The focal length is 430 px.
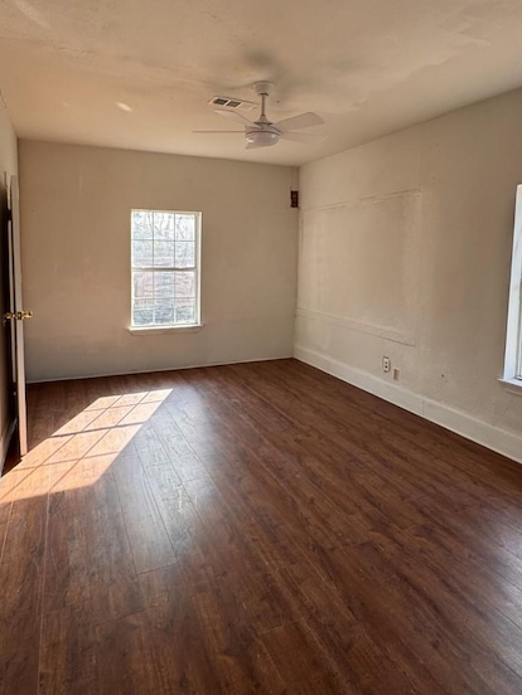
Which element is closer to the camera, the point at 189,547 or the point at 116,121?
the point at 189,547

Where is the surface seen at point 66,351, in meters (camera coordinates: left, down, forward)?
(2.21, 0.01, 4.83)

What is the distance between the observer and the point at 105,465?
306cm

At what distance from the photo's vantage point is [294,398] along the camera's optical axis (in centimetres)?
442

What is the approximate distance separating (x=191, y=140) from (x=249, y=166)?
118 cm

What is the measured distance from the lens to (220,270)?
5347 millimetres

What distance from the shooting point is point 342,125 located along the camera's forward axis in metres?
3.65

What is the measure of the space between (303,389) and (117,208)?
292 cm

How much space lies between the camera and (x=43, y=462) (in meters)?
3.08

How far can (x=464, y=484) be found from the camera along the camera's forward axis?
293 centimetres

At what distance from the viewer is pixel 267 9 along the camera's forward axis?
5.99 ft

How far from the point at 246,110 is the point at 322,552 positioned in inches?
121

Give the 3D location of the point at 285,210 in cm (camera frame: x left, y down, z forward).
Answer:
(-32, -187, 551)

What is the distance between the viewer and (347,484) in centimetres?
289

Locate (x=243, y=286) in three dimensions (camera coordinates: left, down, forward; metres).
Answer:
(0.23, -0.85, 5.53)

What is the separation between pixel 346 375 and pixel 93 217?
11.1ft

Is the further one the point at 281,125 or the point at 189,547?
the point at 281,125

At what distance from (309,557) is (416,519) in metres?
0.71

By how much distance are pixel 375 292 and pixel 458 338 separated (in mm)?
1081

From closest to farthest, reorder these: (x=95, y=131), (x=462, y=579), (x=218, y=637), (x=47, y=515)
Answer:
(x=218, y=637) → (x=462, y=579) → (x=47, y=515) → (x=95, y=131)

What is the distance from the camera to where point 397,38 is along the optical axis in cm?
211

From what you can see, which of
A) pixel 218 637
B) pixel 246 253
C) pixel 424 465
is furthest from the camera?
pixel 246 253
